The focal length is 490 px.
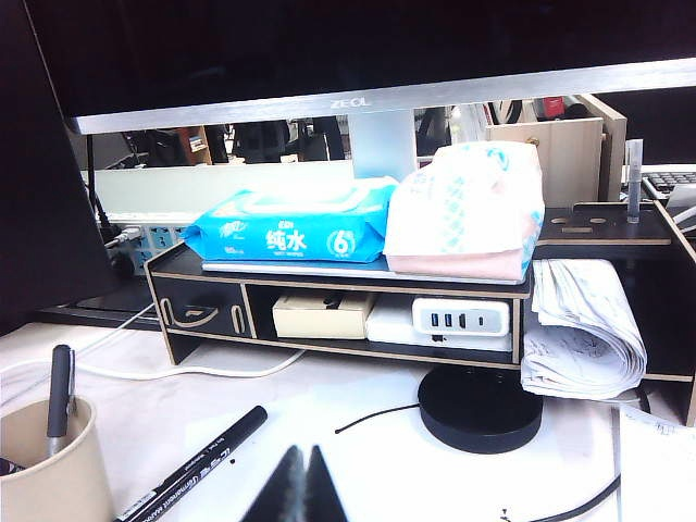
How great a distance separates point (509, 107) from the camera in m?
0.563

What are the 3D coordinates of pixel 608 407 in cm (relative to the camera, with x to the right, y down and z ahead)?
(20.7, 12.1, 40.6)

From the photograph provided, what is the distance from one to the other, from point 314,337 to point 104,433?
0.658 ft

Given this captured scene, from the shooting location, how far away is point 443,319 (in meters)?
0.407

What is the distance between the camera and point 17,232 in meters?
0.543

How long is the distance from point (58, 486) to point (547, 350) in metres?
0.336

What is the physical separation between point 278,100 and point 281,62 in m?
0.032

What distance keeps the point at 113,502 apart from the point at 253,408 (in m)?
0.122

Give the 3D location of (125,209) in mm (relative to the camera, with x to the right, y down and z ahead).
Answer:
(-357, -78, 776)

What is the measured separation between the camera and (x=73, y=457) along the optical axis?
0.292 metres

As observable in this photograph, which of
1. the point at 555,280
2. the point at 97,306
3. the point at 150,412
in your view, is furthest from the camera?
the point at 97,306

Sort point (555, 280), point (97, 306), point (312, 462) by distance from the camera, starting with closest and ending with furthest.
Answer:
1. point (312, 462)
2. point (555, 280)
3. point (97, 306)

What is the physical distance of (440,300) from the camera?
406mm

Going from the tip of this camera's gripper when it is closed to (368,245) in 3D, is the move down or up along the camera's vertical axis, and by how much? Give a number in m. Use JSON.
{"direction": "up", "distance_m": 0.049}

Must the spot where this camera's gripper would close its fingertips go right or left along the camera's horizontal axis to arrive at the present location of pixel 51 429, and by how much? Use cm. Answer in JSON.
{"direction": "left", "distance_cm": 18.8}

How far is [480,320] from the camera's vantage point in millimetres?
399

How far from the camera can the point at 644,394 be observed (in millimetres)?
411

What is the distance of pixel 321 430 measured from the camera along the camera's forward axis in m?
0.413

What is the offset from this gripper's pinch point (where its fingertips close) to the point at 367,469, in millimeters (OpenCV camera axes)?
(18, 119, 273)

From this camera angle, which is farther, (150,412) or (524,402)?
(150,412)

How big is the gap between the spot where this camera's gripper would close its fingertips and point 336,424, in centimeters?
33.7

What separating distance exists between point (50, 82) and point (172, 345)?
29.9cm

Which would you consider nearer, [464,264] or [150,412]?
[464,264]

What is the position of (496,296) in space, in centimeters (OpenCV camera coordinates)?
(10.9, 2.8, 38.0)

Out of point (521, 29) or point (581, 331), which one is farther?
point (581, 331)

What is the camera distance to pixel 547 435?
0.382 metres

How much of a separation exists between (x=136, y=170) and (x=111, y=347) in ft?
0.994
